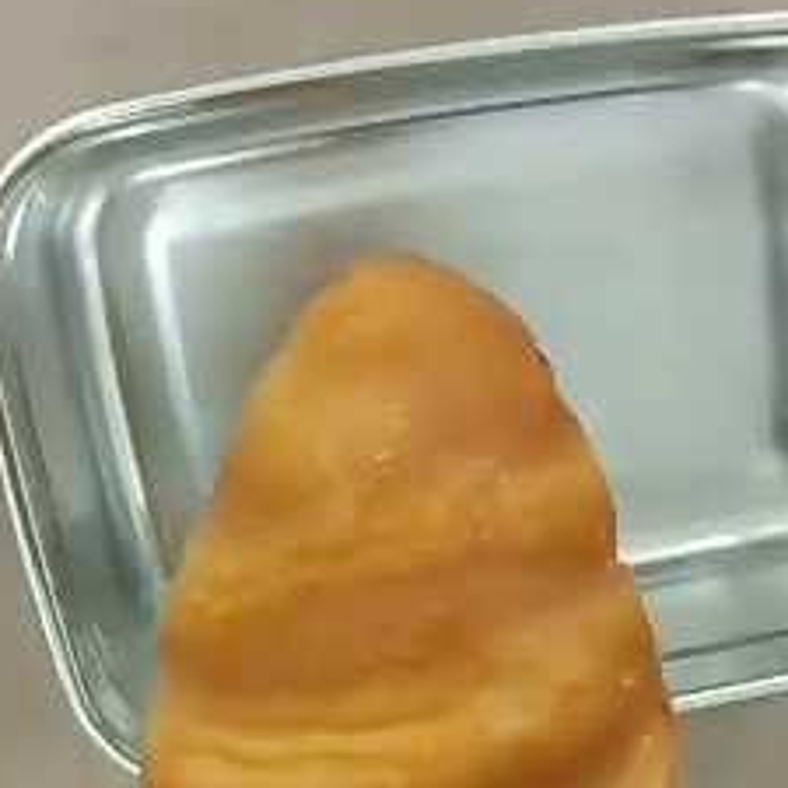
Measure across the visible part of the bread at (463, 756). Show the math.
Real span ~ 5.2 cm
Edges: (145, 756), (674, 756)
Apparent span = 674 - 145 = 529 px
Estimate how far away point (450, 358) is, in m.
0.112
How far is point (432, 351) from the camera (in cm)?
11.2
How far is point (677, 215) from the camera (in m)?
0.258
